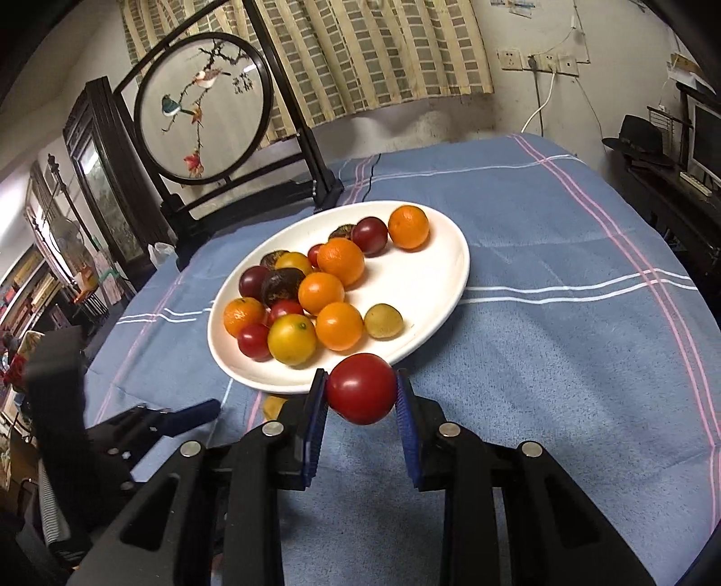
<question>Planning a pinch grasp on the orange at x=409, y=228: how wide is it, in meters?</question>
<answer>Approx. 0.040 meters</answer>
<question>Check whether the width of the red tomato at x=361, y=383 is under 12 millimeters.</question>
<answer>No</answer>
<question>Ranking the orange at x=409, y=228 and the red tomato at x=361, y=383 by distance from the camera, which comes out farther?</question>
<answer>The orange</answer>
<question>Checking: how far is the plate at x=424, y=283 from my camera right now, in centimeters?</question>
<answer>Approx. 23.4 centimeters</answer>
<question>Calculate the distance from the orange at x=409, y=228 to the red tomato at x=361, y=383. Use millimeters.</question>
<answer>Approx. 189 millimeters</answer>
